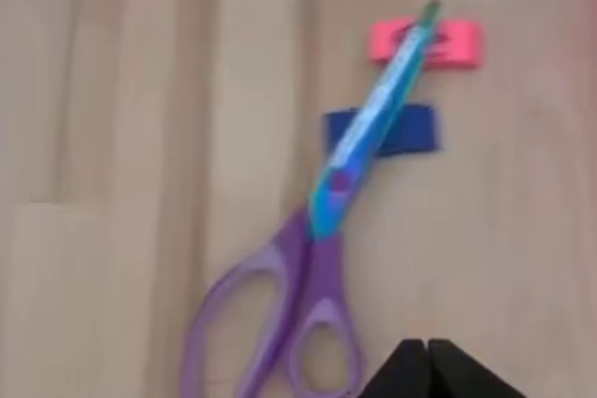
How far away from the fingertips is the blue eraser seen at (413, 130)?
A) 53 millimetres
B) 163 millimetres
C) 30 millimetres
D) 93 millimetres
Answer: B) 163 millimetres
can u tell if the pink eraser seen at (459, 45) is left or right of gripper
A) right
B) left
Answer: A) right
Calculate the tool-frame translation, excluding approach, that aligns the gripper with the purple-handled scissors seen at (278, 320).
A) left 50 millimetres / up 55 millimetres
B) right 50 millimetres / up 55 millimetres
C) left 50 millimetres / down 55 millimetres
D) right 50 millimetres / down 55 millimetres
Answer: C) left 50 millimetres / down 55 millimetres
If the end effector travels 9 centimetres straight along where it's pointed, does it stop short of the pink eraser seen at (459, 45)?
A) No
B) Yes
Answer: B) Yes
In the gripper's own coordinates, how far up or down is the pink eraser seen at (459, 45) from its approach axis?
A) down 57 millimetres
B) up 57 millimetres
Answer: B) up 57 millimetres
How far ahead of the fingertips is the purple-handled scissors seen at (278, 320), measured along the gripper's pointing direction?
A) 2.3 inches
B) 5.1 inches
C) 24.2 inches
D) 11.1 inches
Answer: B) 5.1 inches
